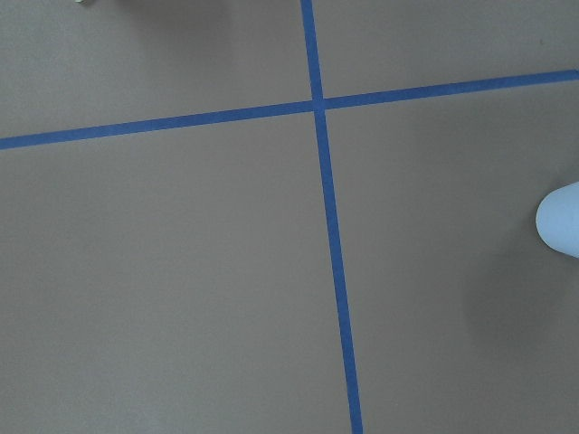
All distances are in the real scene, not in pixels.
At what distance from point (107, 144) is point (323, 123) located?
0.640 ft

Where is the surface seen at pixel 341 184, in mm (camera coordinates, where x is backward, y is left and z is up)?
(-376, -46, 31)

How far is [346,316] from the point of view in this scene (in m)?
0.377

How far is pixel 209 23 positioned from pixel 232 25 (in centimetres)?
2.0

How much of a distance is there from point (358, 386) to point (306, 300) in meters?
0.090

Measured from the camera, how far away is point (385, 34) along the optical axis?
0.375 m

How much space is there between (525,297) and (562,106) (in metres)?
0.174

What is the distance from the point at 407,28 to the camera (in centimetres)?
37.5

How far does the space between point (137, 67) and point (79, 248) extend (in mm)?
171

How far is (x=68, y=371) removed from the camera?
380 mm

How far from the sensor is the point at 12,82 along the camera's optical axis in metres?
0.379

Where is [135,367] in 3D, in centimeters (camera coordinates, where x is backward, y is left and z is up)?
(-37.9, 13.9, -13.4)

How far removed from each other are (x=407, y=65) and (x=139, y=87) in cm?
24.0

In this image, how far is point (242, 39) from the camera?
37.7 cm

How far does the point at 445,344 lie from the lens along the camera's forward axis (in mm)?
376

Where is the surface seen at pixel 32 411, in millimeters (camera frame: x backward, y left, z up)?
(-380, 234, -175)

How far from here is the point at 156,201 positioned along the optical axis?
378mm

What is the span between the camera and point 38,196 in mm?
379
